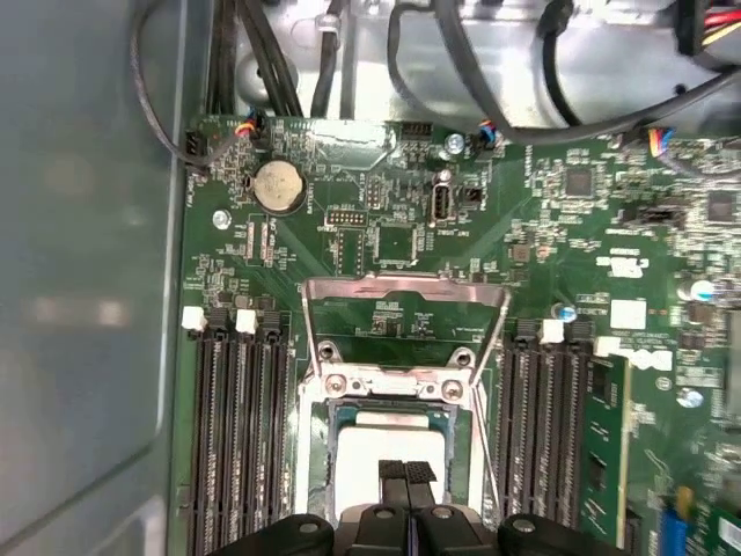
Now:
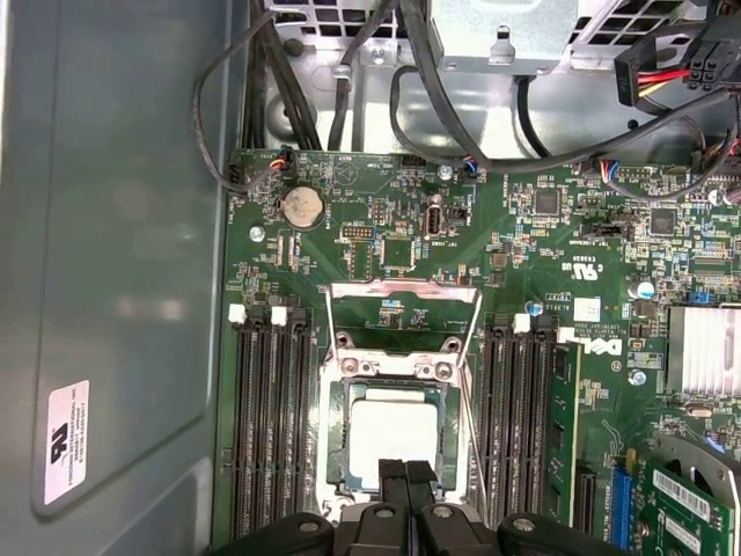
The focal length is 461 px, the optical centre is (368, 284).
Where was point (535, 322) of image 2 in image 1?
[569, 330]
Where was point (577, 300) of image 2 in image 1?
[615, 303]
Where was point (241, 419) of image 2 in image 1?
[200, 450]
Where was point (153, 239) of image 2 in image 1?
[65, 218]
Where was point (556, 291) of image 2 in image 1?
[590, 291]
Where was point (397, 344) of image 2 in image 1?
[395, 357]
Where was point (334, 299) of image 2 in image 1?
[314, 300]
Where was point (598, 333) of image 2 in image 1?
[641, 343]
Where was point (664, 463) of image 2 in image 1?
[733, 511]
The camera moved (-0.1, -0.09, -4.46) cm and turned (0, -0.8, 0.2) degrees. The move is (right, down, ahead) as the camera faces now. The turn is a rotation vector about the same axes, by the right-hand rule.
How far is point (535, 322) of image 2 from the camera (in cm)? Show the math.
In image 1: (569, 330)
Lens distortion: small
Without the rotation = (569, 330) rotated by (0, 0.8, -0.2) degrees = (577, 330)
Shift in x = 577 − 535 = 42 px
Pixels from centre = 577 − 368 = 209 px
Depth = (focal length × move right − pixels from centre × move ahead) ÷ shift = (461 × (-0.1) − 209 × (-4.46)) ÷ 42 = (-46.1 − (-932.14)) ÷ 42 = 886.04 ÷ 42 = 21.1 cm
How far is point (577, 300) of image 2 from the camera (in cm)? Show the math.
In image 1: (615, 303)
Lens distortion: small
Without the rotation = (615, 303) rotated by (0, 0.8, -0.2) degrees = (623, 302)
Shift in x = 623 − 577 = 46 px
Pixels from centre = 623 − 368 = 255 px
Depth = (focal length × move right − pixels from centre × move ahead) ÷ shift = (461 × (-0.1) − 255 × (-4.46)) ÷ 46 = (-46.1 − (-1137.3)) ÷ 46 = 1091.2 ÷ 46 = 23.7 cm
